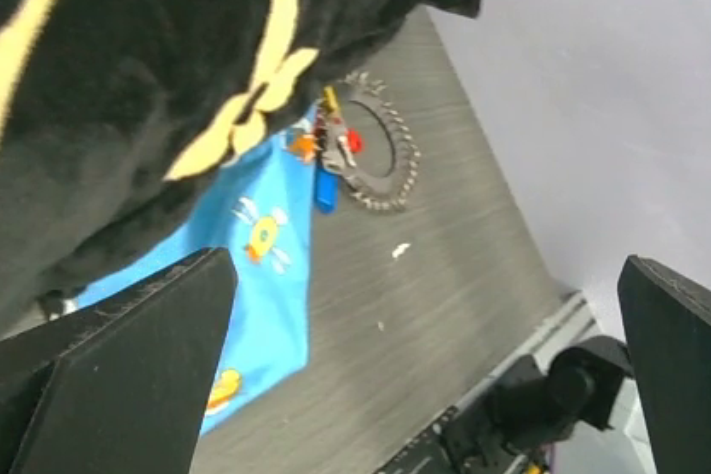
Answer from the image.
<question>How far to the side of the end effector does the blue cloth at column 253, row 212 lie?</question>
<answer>12.5 cm left or so.</answer>
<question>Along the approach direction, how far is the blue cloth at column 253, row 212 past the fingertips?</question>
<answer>It's 20.3 cm.</answer>
